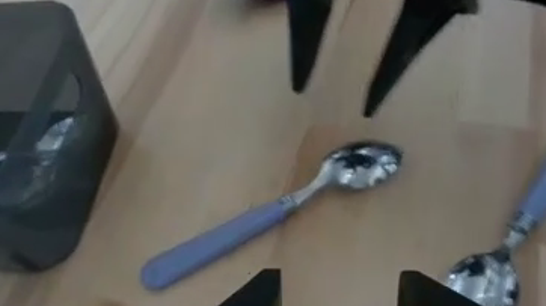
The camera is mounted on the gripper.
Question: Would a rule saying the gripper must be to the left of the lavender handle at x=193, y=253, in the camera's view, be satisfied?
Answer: no

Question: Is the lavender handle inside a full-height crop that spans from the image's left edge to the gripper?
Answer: yes

